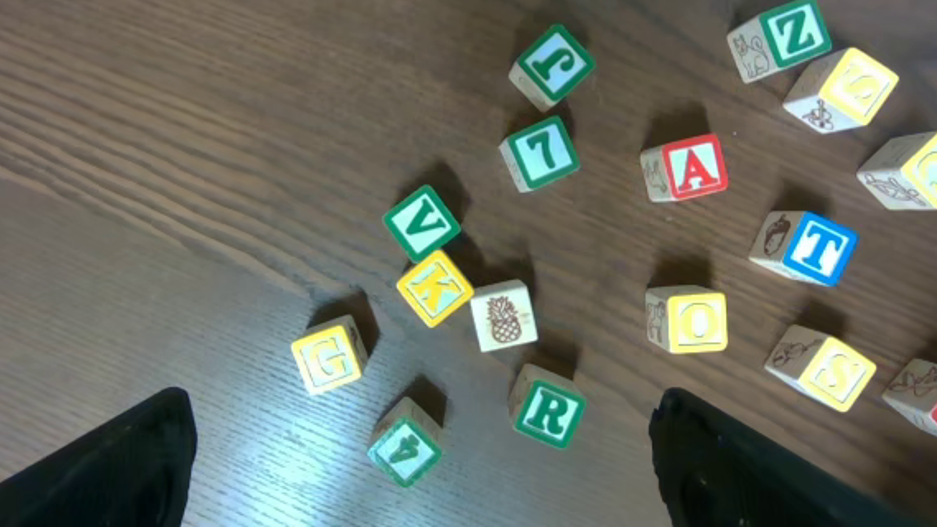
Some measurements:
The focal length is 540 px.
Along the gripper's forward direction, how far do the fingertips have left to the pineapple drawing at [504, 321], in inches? 6.2 inches
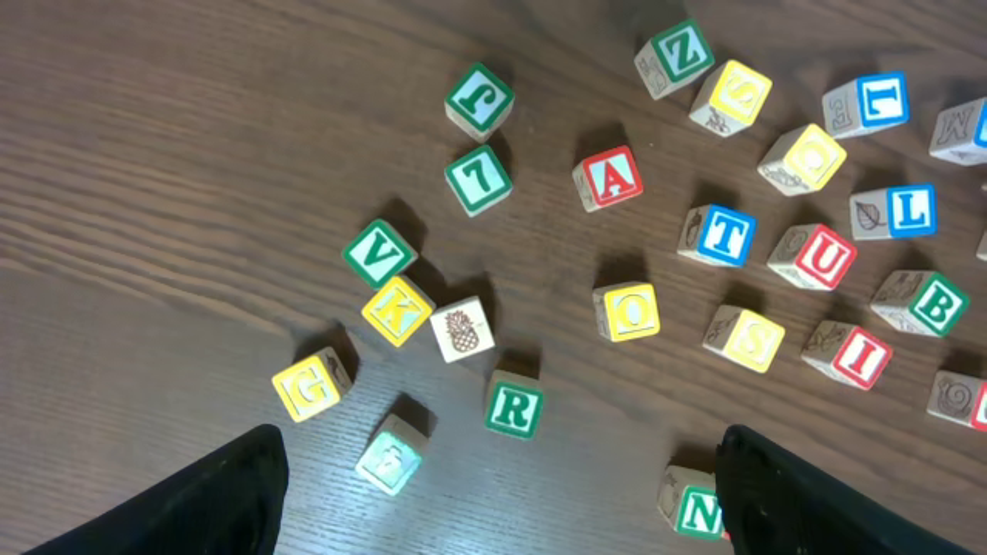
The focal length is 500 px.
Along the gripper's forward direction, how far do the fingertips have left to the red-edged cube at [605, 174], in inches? 8.6 inches
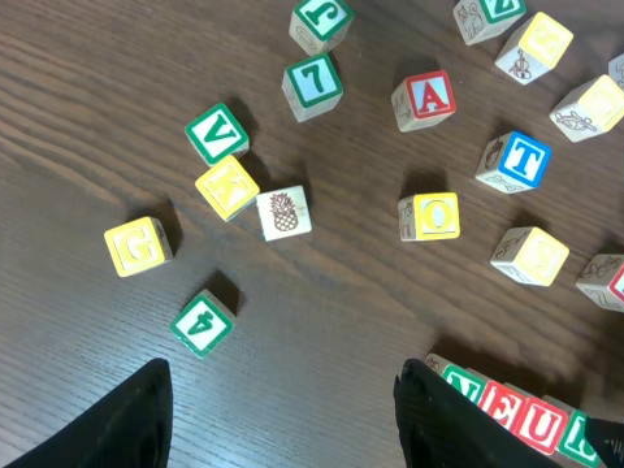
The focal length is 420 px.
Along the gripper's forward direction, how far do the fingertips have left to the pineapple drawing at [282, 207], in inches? 6.9 inches
